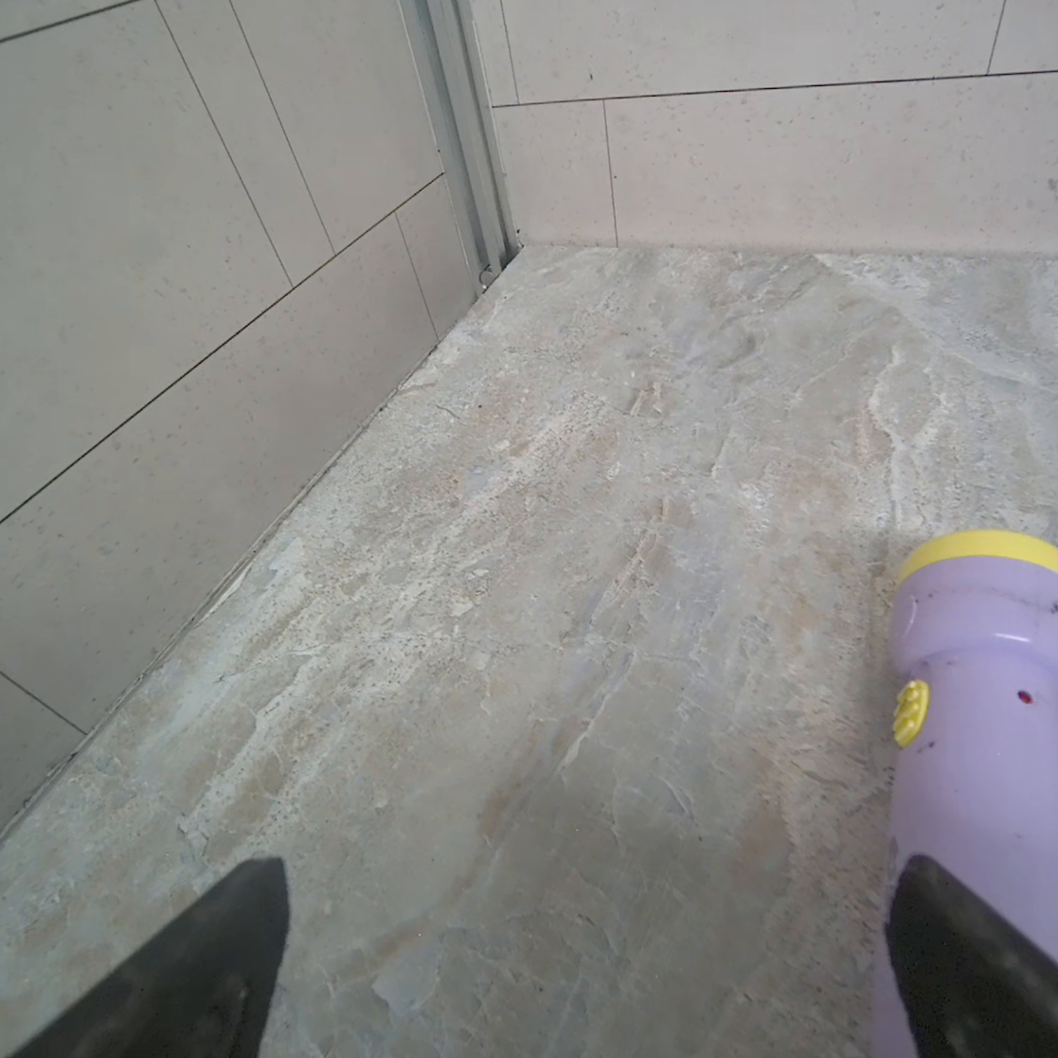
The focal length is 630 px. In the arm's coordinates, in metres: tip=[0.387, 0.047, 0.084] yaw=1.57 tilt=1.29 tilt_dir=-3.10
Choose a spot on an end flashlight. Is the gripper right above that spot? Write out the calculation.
End flashlight: pixel (984, 759)
Spot straight below the gripper: (635, 1010)
Error right in the picture ≈ 0.081 m
Error up in the picture ≈ 0.032 m
Picture right, in the arm's axes = (cos(yaw), sin(yaw)) = (cos(1.57), sin(1.57)) = (0.001, 1.000)
Picture up, in the arm's axes = (-sin(yaw), cos(yaw)) = (-1.000, 0.001)
Move = error right × picture right + error up × picture up = 0.081 × (0.001, 1.000) + 0.032 × (-1.000, 0.001) = (-0.032, 0.081) m
Target = tip + move = (0.387, 0.047) + (-0.032, 0.081) = (0.355, 0.128) m
Distance to move = √((-0.032)² + 0.081²) = 0.087 m
Lined up (within 0.02 m)? 0.087 ≥ 0.02, so no
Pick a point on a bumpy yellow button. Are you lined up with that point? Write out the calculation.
Bumpy yellow button: pixel (910, 711)
Spot straight below the gripper: (635, 1010)
Error right in the picture ≈ 0.074 m
Error up in the picture ≈ 0.049 m
Picture right, in the arm's axes = (cos(yaw), sin(yaw)) = (cos(1.57), sin(1.57)) = (0.001, 1.000)
Picture up, in the arm's axes = (-sin(yaw), cos(yaw)) = (-1.000, 0.001)
Move = error right × picture right + error up × picture up = 0.074 × (0.001, 1.000) + 0.049 × (-1.000, 0.001) = (-0.049, 0.074) m
Target = tip + move = (0.387, 0.047) + (-0.049, 0.074) = (0.338, 0.121) m
Distance to move = √((-0.049)² + 0.074²) = 0.089 m
Lined up (within 0.02 m)? 0.089 ≥ 0.02, so no
